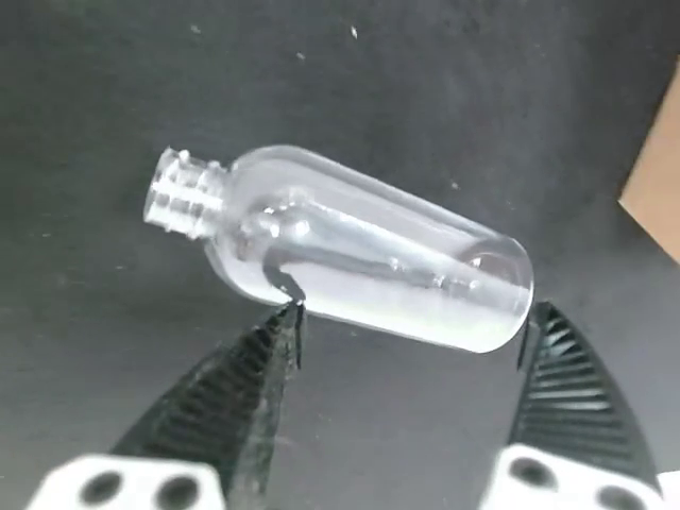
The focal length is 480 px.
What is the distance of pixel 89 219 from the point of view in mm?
134

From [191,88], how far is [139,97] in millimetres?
12

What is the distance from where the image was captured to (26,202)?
126 millimetres

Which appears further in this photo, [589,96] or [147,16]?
[589,96]

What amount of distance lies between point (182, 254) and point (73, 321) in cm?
4.3

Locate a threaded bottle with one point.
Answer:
(351, 260)

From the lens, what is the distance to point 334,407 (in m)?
0.23

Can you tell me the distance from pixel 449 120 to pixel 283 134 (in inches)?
1.94

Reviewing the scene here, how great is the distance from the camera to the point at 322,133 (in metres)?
0.13

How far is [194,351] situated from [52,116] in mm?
96

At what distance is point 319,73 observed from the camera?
0.401ft

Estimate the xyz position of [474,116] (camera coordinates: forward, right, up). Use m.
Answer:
(0.142, 0.041, 0.039)

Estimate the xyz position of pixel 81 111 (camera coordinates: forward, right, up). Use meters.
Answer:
(0.115, -0.060, 0.033)

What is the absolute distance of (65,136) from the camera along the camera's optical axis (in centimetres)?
11.8

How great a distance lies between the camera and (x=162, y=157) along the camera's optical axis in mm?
126

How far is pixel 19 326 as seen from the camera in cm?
15.1

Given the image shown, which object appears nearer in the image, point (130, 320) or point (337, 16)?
point (337, 16)
